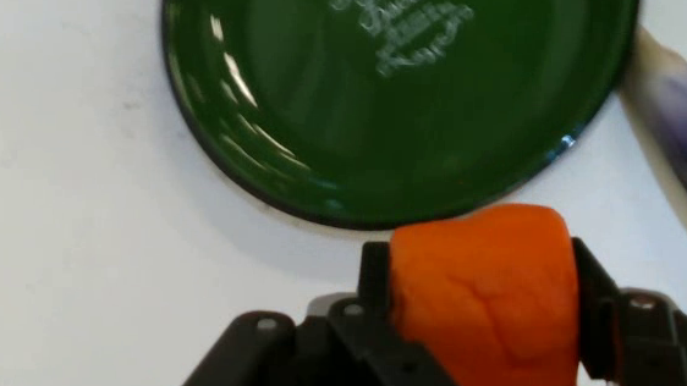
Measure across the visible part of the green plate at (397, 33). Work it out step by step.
Actual span ≈ 21.6 cm
Edges: (164, 42), (630, 42)
Apparent span = 630 − 164 = 466 px
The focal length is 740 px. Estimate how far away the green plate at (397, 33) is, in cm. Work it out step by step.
Distance = focal length × actual span / apparent span = 740 × 21.6 / 466 = 34.3 cm
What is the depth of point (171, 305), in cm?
37.2
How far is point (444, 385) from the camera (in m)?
0.105
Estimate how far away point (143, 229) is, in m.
0.382
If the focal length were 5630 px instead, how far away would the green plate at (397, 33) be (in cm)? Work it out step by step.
Distance = focal length × actual span / apparent span = 5630 × 21.6 / 466 = 261.0 cm
